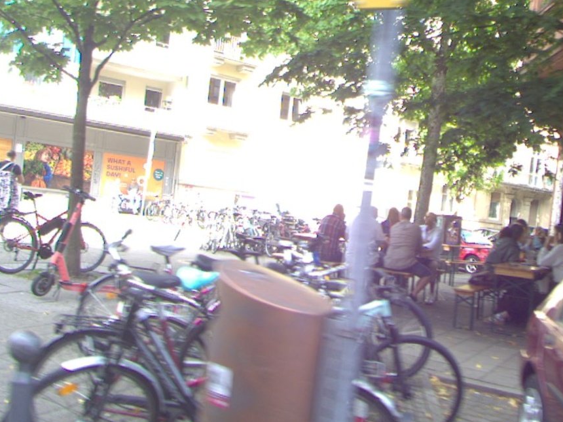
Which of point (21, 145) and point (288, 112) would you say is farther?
point (288, 112)

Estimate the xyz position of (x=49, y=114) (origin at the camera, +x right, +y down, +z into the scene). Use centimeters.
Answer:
(-884, -355, 2571)

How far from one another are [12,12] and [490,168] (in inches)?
287

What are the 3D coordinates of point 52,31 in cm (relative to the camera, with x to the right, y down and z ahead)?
(-337, -256, 997)

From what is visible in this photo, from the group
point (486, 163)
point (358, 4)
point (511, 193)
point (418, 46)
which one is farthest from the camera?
point (511, 193)

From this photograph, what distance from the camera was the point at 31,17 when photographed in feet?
27.0

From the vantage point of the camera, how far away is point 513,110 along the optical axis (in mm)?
5619

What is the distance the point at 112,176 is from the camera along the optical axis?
28773 mm

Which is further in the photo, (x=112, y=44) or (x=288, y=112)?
(x=288, y=112)

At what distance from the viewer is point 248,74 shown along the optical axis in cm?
3188

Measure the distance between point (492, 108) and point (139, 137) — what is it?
985 inches

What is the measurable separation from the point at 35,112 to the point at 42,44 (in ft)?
60.5

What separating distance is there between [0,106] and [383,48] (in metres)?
25.8

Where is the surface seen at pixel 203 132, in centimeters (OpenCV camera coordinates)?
(-354, -349, 3044)

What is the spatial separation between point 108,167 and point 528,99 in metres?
24.8

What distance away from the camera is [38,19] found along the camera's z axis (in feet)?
30.5

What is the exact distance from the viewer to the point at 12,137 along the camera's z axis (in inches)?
1052

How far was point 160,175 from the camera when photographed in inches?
1176

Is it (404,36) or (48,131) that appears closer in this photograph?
(404,36)

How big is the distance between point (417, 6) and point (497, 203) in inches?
1691

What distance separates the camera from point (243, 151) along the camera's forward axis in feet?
105

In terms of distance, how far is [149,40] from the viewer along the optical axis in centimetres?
864

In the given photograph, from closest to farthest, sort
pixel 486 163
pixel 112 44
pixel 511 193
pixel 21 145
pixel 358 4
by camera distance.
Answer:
pixel 358 4 → pixel 112 44 → pixel 486 163 → pixel 21 145 → pixel 511 193
